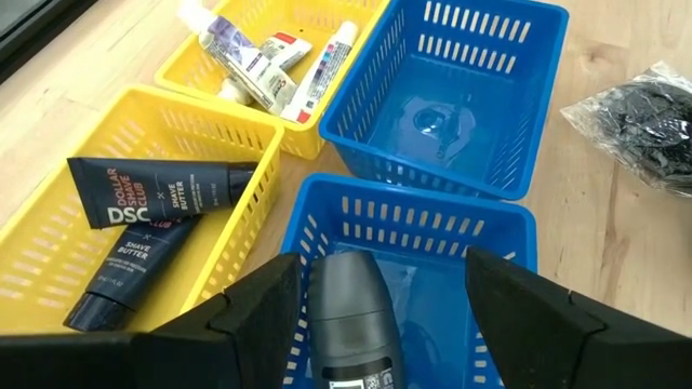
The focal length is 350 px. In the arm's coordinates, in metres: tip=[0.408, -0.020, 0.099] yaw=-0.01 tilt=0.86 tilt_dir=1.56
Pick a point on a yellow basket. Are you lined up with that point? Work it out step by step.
Yellow basket: pixel (66, 259)
Spot straight below the gripper: (372, 300)
Error right in the picture ≈ -0.171 m
Error up in the picture ≈ 0.029 m
Picture right, in the arm's axes = (cos(yaw), sin(yaw)) = (cos(-0.01), sin(-0.01)) = (1.000, -0.010)
Picture up, in the arm's axes = (-sin(yaw), cos(yaw)) = (0.010, 1.000)
Move = error right × picture right + error up × picture up = -0.171 × (1.000, -0.010) + 0.029 × (0.010, 1.000) = (-0.171, 0.031) m
Target = tip + move = (0.408, -0.020) + (-0.171, 0.031) = (0.237, 0.011) m
Length of the move = √((-0.171)² + 0.031²) = 0.174 m
Lined up (within 0.02 m)? 0.174 ≥ 0.02, so no
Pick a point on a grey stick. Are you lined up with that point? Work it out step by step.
Grey stick: pixel (357, 318)
Spot straight below the gripper: (372, 300)
Error right in the picture ≈ -0.007 m
Error up in the picture ≈ -0.007 m
Picture right, in the arm's axes = (cos(yaw), sin(yaw)) = (cos(-0.01), sin(-0.01)) = (1.000, -0.010)
Picture up, in the arm's axes = (-sin(yaw), cos(yaw)) = (0.010, 1.000)
Move = error right × picture right + error up × picture up = -0.007 × (1.000, -0.010) + (-0.007) × (0.010, 1.000) = (-0.007, -0.007) m
Target = tip + move = (0.408, -0.020) + (-0.007, -0.007) = (0.401, -0.027) m
Length of the move = √((-0.007)² + (-0.007)²) = 0.010 m
Lined up (within 0.02 m)? 0.010 < 0.02, so yes
